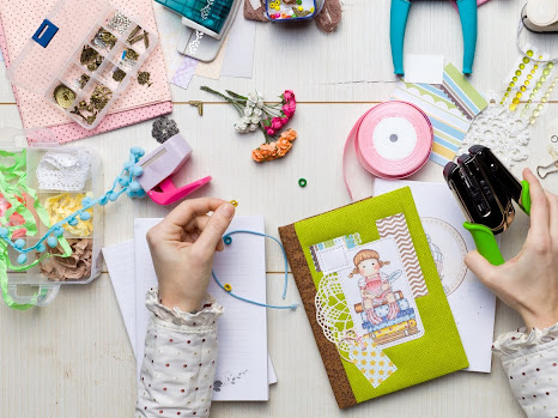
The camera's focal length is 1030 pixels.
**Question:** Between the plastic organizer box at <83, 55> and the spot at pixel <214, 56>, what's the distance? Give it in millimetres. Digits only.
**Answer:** 139

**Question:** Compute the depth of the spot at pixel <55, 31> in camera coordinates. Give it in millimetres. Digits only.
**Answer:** 1077

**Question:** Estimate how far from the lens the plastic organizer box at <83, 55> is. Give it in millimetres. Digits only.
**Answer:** 1093

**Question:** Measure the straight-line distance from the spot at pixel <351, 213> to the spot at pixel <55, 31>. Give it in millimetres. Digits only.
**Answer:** 364

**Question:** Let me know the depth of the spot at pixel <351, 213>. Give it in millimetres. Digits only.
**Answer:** 1081

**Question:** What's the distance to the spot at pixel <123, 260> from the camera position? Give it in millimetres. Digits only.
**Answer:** 1098

